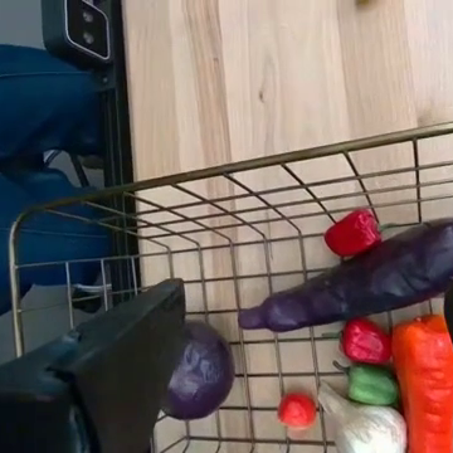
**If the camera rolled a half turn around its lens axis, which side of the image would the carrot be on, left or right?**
left

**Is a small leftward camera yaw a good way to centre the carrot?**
no

